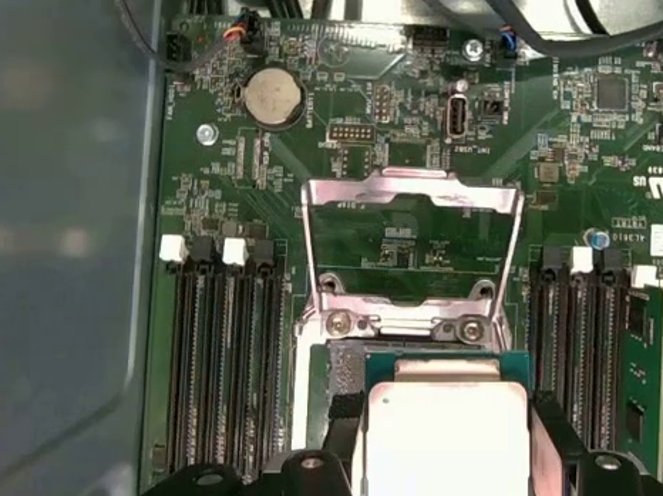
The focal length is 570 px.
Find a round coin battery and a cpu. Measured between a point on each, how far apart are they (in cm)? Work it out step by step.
Round coin battery: pixel (268, 95), depth: about 19.8 cm
Cpu: pixel (447, 446), depth: about 14.3 cm
Gap across the image: about 11.4 cm
Depth gap = 19.8 - 14.3 = 5.5 cm
Distance = sqrt(gap across the image^2 + depth gap^2) = sqrt(11.4^2 + 5.5^2) = 12.7 cm
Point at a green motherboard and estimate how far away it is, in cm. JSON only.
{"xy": [603, 141], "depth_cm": 20.6}
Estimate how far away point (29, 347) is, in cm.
13.8
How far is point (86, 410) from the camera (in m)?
0.165
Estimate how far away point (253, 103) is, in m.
0.198
